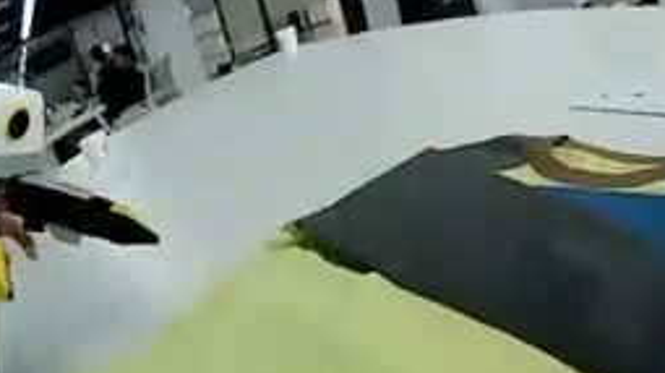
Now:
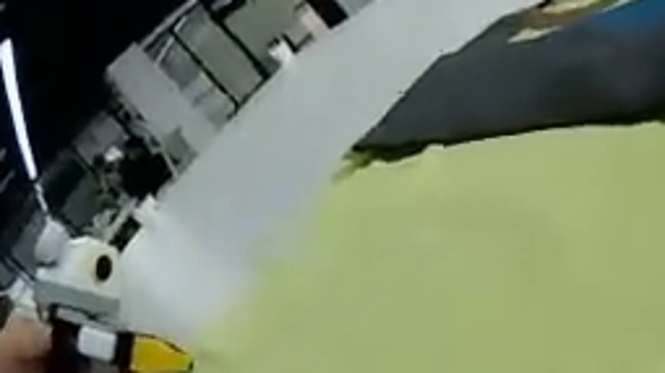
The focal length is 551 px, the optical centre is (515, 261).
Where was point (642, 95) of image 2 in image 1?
[634, 359]
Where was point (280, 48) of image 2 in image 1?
[288, 31]
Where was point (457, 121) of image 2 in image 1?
[418, 257]
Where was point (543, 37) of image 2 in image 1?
[543, 191]
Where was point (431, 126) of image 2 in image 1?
[387, 247]
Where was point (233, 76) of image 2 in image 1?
[241, 30]
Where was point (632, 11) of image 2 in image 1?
[653, 213]
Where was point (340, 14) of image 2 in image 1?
[361, 22]
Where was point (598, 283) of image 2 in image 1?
out of view
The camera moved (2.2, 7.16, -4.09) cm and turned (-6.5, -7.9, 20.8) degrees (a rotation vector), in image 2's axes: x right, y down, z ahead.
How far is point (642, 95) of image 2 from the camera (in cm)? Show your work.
Same point in image 1: (634, 359)
Lens distortion: too large to triangulate
Depth by eye ≈ 25.2 cm
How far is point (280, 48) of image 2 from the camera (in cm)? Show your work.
Same point in image 1: (288, 31)
Lens distortion: too large to triangulate
Depth by eye ≈ 164.9 cm
